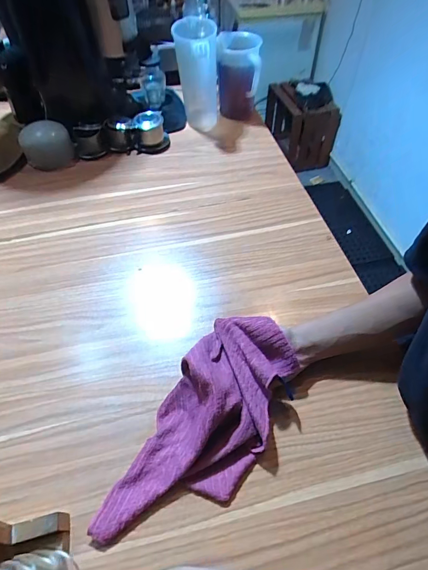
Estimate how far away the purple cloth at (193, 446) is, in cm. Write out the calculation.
Edges: (234, 316), (105, 546)
True span ≈ 33.3 cm
Span in the image = sqrt((234 - 105)^2 + (546 - 316)^2) = 264 px
Focal length ≈ 350 px
Depth = focal length * true span / span in the image = 350 * 33.3 / 264 = 44.1 cm
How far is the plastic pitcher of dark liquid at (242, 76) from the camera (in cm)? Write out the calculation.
Edges: (240, 31), (235, 120)
True span ≈ 23.1 cm
Span in the image = sqrt((240 - 235)^2 + (120 - 31)^2) = 89 px
Depth = focal length * true span / span in the image = 350 * 23.1 / 89 = 90.8 cm
